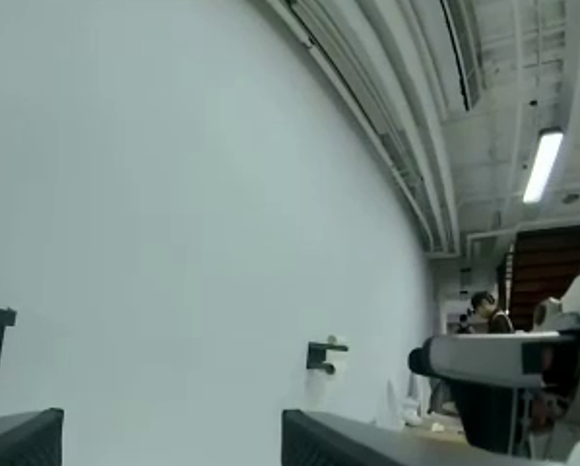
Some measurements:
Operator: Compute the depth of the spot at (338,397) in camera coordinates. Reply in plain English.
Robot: It's about 1.27 metres away.
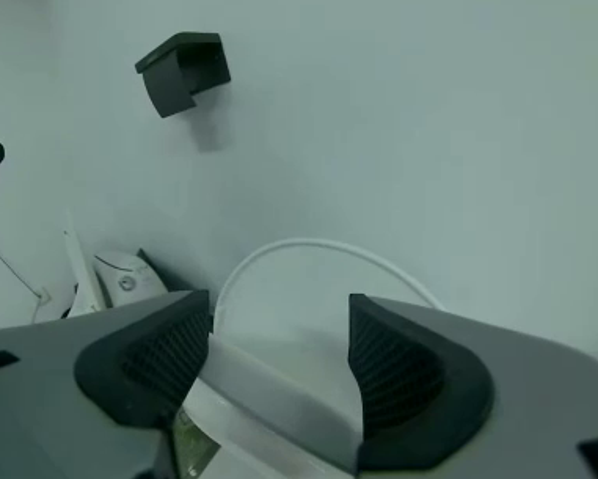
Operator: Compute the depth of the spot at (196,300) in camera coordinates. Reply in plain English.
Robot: It's about 0.09 metres away.
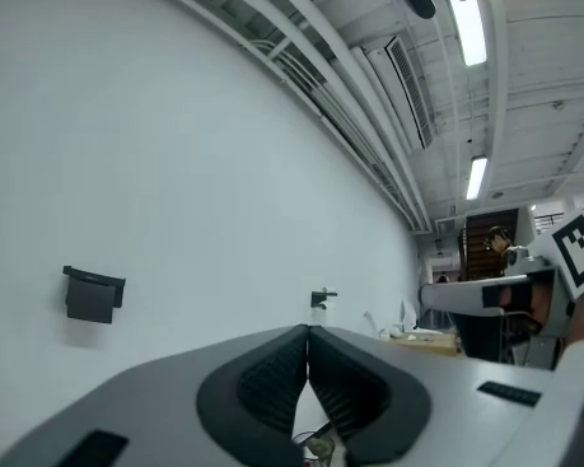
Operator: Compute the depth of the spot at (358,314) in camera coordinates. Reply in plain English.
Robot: It's about 1.60 metres away.
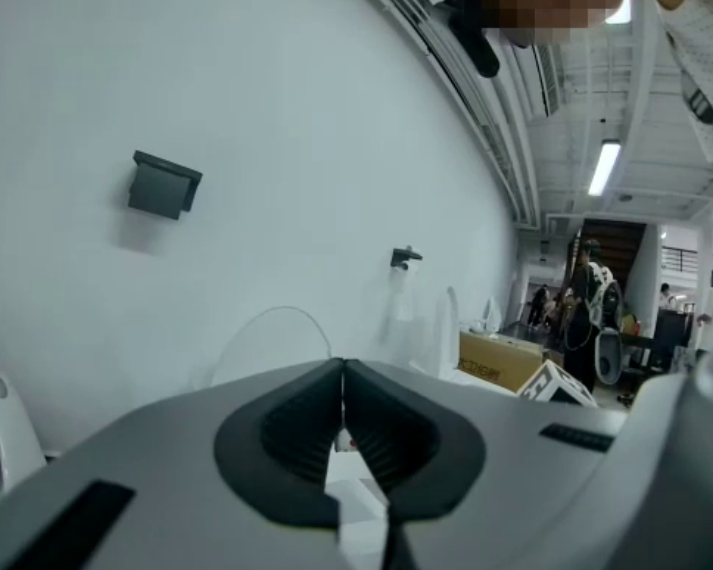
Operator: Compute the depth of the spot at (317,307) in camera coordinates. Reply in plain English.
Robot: It's about 0.91 metres away.
